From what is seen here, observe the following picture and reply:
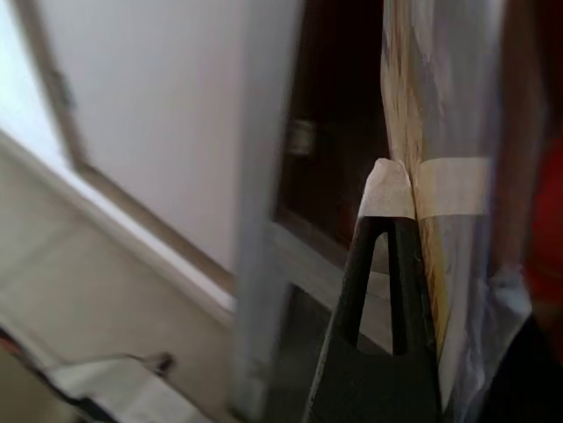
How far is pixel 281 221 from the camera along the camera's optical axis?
0.52 metres

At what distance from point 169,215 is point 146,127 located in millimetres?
284

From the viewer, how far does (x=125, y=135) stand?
3.862 feet

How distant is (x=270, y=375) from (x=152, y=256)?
772 millimetres

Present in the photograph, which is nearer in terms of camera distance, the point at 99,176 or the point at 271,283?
the point at 271,283

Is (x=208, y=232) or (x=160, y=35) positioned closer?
(x=160, y=35)

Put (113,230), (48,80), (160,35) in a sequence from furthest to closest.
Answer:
(113,230), (48,80), (160,35)

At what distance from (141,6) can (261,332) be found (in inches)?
18.76

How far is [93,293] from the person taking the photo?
1542 mm

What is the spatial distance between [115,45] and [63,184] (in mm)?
760

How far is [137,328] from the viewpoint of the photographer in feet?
4.92

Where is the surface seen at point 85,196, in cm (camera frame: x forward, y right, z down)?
(155.3, -49.8, -3.9)

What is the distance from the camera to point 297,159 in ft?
1.46

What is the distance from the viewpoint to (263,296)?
0.63 metres

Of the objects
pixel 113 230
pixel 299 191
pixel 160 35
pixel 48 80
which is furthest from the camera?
pixel 113 230

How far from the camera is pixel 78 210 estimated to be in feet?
5.43

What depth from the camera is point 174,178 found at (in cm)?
115.6

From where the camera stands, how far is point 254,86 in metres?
0.38

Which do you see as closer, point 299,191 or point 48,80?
point 299,191

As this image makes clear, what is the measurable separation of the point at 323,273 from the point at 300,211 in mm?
61

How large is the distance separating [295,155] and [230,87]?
1.257ft

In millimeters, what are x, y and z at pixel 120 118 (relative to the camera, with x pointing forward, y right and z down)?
(1136, -302, -178)

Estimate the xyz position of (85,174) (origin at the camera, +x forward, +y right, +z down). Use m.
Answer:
(1.477, -0.474, -0.091)
